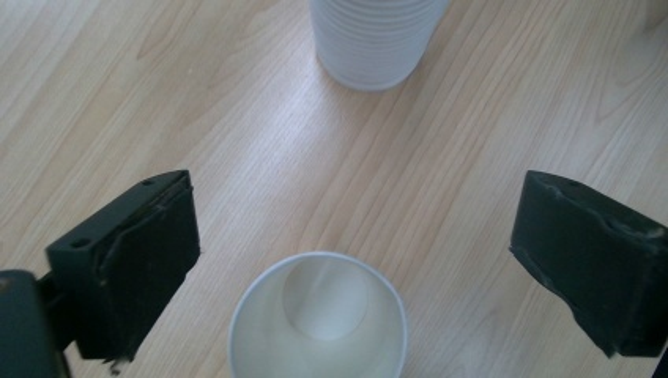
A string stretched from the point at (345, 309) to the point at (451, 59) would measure 7.0 in.
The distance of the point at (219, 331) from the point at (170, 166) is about 4.4 in.
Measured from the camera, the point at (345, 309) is 8.5 in away.
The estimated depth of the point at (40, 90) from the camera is 9.2 in.
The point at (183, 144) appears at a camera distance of 9.0 in.
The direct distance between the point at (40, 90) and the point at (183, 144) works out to 4.3 in.
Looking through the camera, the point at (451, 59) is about 9.0 in away.
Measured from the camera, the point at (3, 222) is 8.9 in away.
